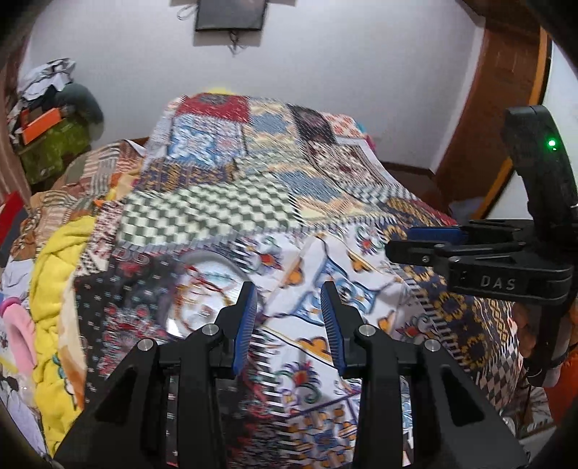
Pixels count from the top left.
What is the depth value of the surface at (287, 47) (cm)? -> about 101.8 cm
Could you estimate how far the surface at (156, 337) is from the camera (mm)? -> about 172 mm
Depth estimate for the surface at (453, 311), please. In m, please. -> about 0.194 m
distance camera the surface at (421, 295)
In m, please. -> about 0.234 m
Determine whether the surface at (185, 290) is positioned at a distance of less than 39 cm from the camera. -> yes
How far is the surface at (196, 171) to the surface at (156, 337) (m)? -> about 0.397 m
